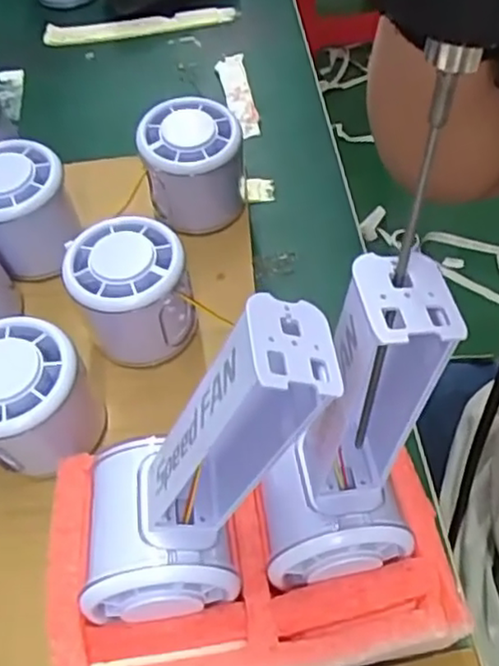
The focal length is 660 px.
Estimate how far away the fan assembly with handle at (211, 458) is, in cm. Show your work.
Endpoints: (270, 293), (99, 624)
Actual size ≈ 12.4 cm
Size in pixels = √((270 − 99)² + (624 − 293)²) = 373 px
Depth = focal length × actual size ÷ size in pixels = 660 × 12.4 ÷ 373 = 21.9 cm
